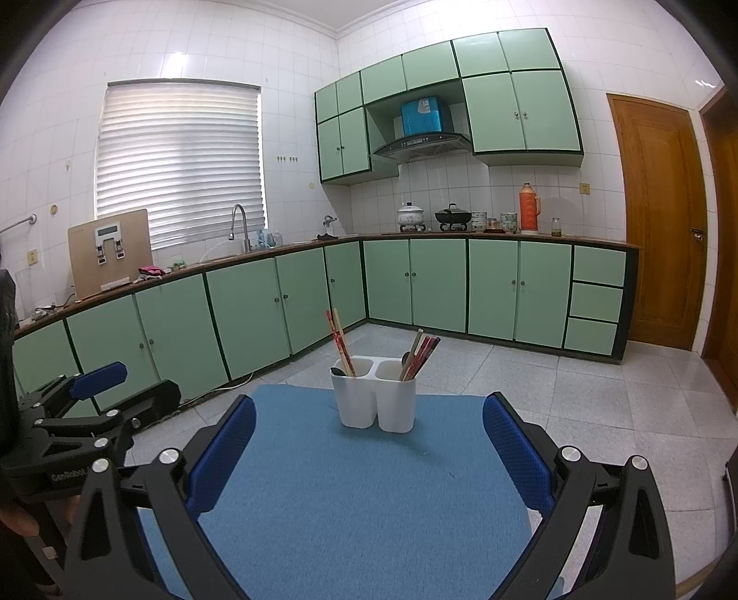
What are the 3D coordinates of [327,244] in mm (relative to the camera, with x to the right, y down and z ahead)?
(-315, -528, 2088)

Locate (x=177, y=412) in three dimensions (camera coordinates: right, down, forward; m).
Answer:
(-1.130, 0.576, 1.321)

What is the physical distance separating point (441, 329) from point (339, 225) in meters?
1.531

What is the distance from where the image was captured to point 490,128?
1497 mm

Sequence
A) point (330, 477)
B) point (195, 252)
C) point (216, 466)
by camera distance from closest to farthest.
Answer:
1. point (216, 466)
2. point (330, 477)
3. point (195, 252)

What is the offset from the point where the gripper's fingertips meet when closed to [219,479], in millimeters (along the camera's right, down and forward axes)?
(-55, 23, -50)

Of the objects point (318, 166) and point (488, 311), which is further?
point (318, 166)

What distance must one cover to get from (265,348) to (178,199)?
1.268 m

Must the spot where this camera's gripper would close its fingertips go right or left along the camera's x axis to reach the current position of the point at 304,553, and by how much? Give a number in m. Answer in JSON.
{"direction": "left", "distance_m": 0.085}

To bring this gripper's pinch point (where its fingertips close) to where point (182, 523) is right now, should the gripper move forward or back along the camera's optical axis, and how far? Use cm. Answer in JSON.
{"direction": "back", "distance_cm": 8.4}

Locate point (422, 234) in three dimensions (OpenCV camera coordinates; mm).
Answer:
(394, -593, 2014)

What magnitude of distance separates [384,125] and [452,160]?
736 mm

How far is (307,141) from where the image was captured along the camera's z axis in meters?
2.362

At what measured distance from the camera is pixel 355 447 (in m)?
0.463

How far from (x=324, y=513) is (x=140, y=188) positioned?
7.000 feet

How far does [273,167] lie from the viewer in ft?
7.037

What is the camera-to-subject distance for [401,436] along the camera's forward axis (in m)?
0.481

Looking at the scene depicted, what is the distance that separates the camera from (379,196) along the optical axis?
9.012ft

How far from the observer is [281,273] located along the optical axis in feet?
5.813

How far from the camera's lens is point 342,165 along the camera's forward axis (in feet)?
7.738

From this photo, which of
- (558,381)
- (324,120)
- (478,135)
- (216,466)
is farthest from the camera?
(324,120)

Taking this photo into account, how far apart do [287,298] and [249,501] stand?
5.232 ft

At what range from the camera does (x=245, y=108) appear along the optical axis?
5.833ft

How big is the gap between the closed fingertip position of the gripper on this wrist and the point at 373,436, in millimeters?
406

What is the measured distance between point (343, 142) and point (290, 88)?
854 mm

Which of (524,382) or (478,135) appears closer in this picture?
(524,382)

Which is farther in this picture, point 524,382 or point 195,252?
point 195,252
